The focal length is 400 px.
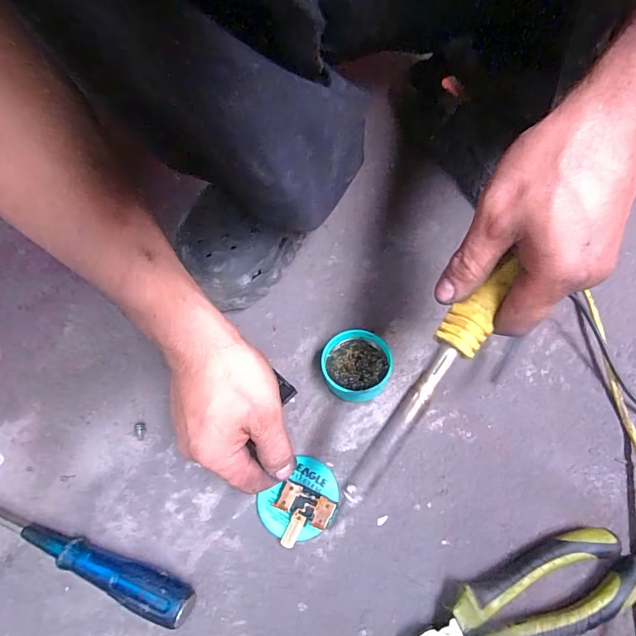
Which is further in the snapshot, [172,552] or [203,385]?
[172,552]

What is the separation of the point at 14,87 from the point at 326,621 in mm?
375

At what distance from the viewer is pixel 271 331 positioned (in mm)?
401

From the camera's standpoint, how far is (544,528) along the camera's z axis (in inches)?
11.04

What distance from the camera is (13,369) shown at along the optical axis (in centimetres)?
40.0

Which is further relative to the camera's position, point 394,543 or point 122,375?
point 122,375

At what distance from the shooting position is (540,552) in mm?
260

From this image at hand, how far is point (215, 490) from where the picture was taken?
0.325 m

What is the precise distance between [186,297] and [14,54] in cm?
14.4

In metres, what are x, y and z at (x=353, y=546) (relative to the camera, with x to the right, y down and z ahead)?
(0.029, 0.180, 0.294)

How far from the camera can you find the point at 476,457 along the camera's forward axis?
0.316 metres

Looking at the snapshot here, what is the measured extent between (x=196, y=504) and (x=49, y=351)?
0.212 m

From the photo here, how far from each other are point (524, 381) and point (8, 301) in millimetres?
518

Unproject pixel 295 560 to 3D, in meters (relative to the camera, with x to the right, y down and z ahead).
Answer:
(-0.016, 0.188, 0.292)

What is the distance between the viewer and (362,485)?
0.224m

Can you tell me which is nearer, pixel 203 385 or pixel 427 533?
pixel 203 385

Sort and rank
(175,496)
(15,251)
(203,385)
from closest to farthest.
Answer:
1. (203,385)
2. (175,496)
3. (15,251)

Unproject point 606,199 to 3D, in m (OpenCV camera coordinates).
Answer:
(0.137, -0.055, 0.180)

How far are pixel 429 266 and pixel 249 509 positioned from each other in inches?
11.47

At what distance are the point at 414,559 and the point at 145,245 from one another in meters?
0.290

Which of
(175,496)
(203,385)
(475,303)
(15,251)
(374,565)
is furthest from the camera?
(15,251)

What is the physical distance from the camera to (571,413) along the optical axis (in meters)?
0.326

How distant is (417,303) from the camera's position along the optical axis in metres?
0.395
